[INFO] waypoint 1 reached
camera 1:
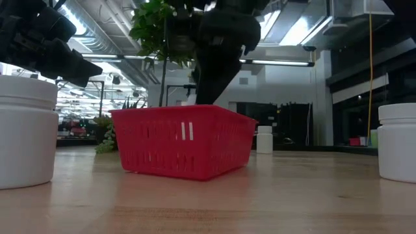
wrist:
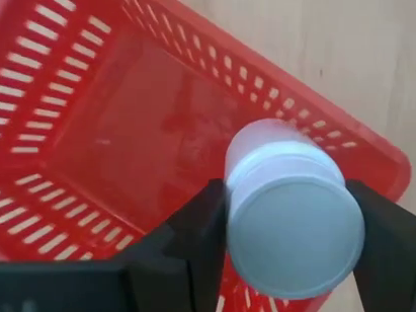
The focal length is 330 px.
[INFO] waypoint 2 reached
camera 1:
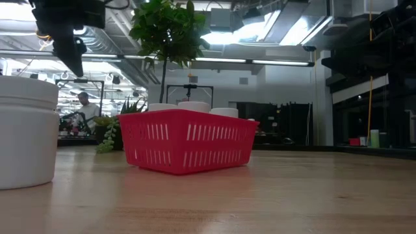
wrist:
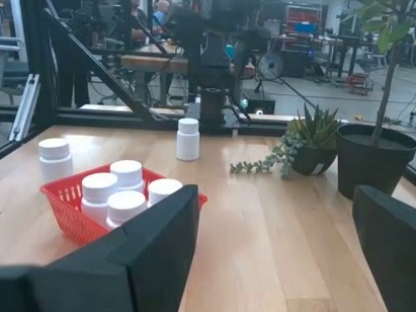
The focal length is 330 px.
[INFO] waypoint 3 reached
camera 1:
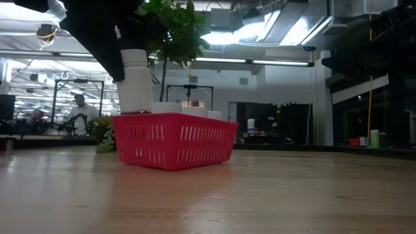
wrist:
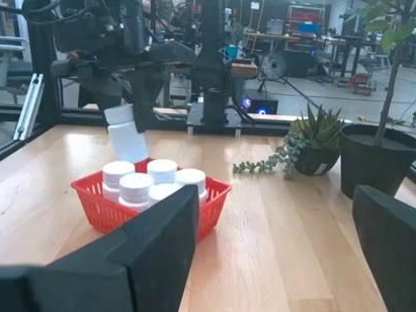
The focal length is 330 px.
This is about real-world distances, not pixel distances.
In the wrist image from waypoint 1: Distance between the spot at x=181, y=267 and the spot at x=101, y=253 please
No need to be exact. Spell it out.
ten centimetres

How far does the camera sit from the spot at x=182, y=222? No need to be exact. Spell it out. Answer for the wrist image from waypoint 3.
nine centimetres

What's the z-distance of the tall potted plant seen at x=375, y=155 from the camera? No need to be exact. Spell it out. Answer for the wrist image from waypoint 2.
forty-three centimetres

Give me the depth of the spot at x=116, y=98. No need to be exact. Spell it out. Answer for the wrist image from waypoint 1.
seventeen centimetres

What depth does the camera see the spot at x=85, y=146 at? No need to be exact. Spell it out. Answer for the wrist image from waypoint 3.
sixty-four centimetres

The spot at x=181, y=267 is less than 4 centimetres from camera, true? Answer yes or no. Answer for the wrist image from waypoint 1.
no

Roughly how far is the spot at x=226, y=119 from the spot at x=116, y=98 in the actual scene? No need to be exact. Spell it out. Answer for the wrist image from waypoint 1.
six centimetres

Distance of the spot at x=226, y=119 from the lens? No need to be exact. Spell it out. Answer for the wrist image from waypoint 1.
sixteen centimetres

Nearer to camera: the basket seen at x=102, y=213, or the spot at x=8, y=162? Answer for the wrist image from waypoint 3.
the basket seen at x=102, y=213

